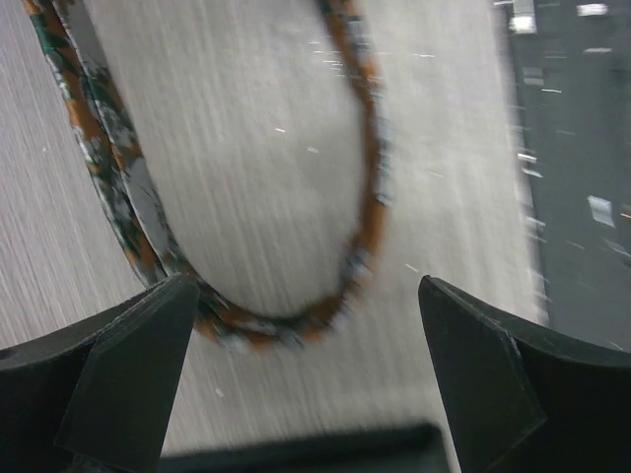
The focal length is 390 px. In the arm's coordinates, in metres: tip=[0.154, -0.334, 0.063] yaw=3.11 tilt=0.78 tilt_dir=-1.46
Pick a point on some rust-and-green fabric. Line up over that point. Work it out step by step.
Rust-and-green fabric: at (102, 125)
Spot straight below the gripper: (321, 265)
Gap right in the image: about -0.111 m
Gap up in the image: about 0.072 m
Image right, in the arm's axes = (cos(yaw), sin(yaw)) = (cos(3.11), sin(3.11)) = (-1.000, 0.032)
Image up, in the arm's axes = (-sin(yaw), cos(yaw)) = (-0.032, -1.000)
Move = gap right * image right + gap up * image up = -0.111 * (-1.000, 0.032) + 0.072 * (-0.032, -1.000) = (0.109, -0.076) m
Target = tip + move = (0.154, -0.334) + (0.109, -0.076) = (0.263, -0.410) m
Distance to move = sqrt(0.109^2 + (-0.076)^2) = 0.133 m
Lined up already (within 0.02 m)? 0.133 >= 0.02, so no
